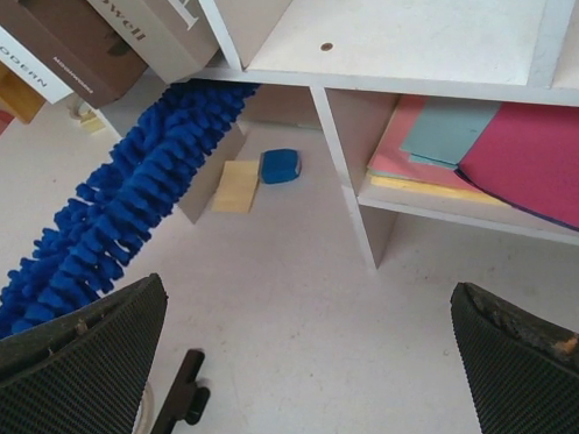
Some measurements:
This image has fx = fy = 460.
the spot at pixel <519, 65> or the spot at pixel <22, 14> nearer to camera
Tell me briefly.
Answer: The spot at pixel <519, 65>.
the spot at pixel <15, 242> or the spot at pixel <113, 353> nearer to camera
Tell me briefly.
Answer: The spot at pixel <113, 353>.
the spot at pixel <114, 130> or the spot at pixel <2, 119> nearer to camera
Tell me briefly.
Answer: The spot at pixel <114, 130>.
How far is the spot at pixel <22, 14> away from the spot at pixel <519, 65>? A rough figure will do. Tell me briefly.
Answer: 281 mm
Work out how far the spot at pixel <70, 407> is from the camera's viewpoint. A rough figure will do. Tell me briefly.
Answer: Estimated at 93 mm.
